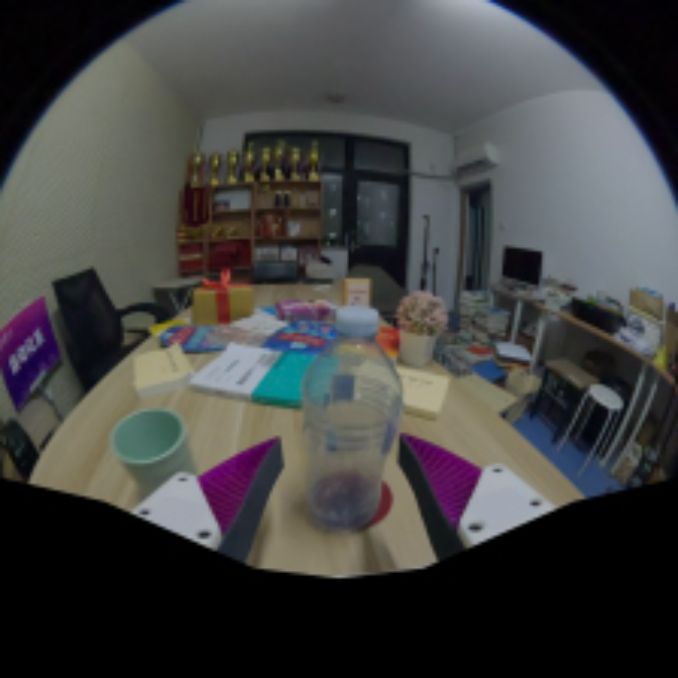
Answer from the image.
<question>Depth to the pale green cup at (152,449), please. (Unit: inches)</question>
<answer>8.3</answer>
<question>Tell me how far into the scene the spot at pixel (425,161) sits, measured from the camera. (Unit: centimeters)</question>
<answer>326.4</answer>
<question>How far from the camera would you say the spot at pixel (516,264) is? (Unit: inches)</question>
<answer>92.8</answer>
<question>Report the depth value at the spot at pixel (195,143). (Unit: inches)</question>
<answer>97.0</answer>
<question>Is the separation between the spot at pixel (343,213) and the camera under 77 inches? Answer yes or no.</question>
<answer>no</answer>
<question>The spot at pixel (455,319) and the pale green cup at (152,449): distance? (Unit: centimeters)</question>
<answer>434.9</answer>
